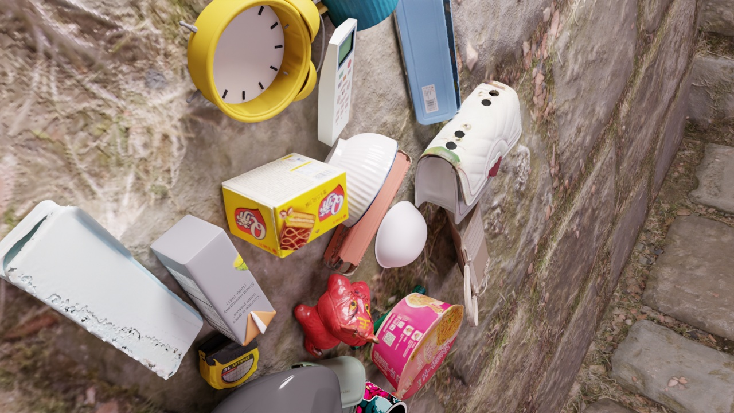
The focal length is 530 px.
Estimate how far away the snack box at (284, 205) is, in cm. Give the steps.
Opposite edges: (223, 203), (347, 203)
Physical size ~ 13.1 cm
Size in pixels = 347 - 223 = 124 px
Depth = focal length * physical size / size in pixels = 530 * 13.1 / 124 = 56.0 cm
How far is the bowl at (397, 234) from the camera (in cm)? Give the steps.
Opposite edges: (400, 201), (400, 267)
Physical size ~ 10.2 cm
Size in pixels = 267 - 201 = 66 px
Depth = focal length * physical size / size in pixels = 530 * 10.2 / 66 = 81.9 cm
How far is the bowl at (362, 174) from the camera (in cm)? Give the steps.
Opposite edges: (394, 139), (344, 225)
Physical size ~ 11.7 cm
Size in pixels = sqrt((394 - 344)**2 + (225 - 139)**2) = 99 px
Depth = focal length * physical size / size in pixels = 530 * 11.7 / 99 = 62.6 cm
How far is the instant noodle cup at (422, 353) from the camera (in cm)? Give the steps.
Opposite edges: (383, 375), (462, 305)
Physical size ~ 17.3 cm
Size in pixels = sqrt((462 - 383)**2 + (375 - 305)**2) = 106 px
Depth = focal length * physical size / size in pixels = 530 * 17.3 / 106 = 86.5 cm
